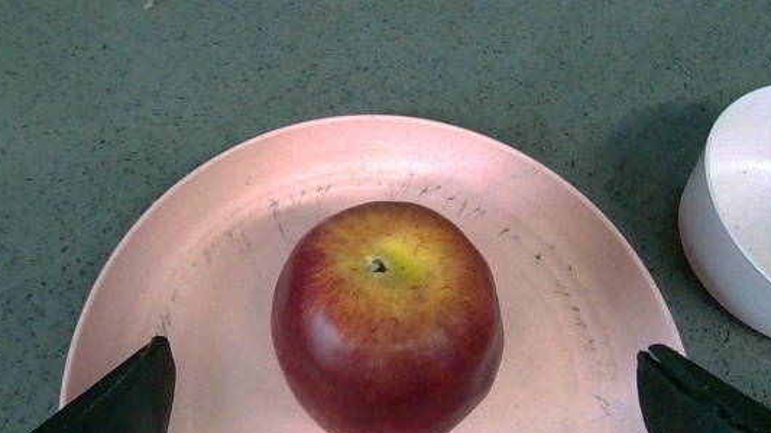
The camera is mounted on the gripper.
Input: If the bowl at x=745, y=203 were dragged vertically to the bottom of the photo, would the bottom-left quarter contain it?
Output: no
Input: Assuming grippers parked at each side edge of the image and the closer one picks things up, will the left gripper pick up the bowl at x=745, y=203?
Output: no
